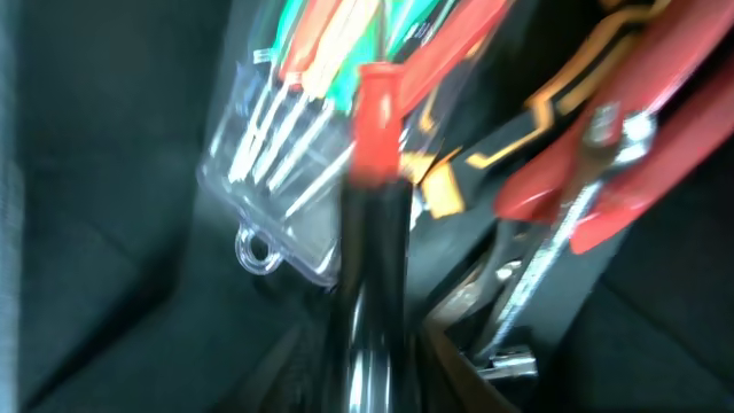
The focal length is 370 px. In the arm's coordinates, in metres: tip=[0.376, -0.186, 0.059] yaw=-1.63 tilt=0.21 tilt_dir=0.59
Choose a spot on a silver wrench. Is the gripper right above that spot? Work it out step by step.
Silver wrench: pixel (608, 155)
Spot straight below the gripper: (363, 339)
Offset right in the picture ≈ 0.061 m
Offset up in the picture ≈ 0.046 m
Picture right, in the arm's axes = (cos(yaw), sin(yaw)) = (cos(-1.63), sin(-1.63)) = (-0.059, -0.998)
Picture up, in the arm's axes = (-sin(yaw), cos(yaw)) = (0.998, -0.059)
Move = offset right · picture right + offset up · picture up = 0.061 · (-0.059, -0.998) + 0.046 · (0.998, -0.059) = (0.042, -0.064) m
Goal = tip + move = (0.376, -0.186) + (0.042, -0.064) = (0.418, -0.250) m
Distance to move = √(0.042² + (-0.064)²) = 0.077 m
Lined up (within 0.02 m)? 0.077 ≥ 0.02, so no
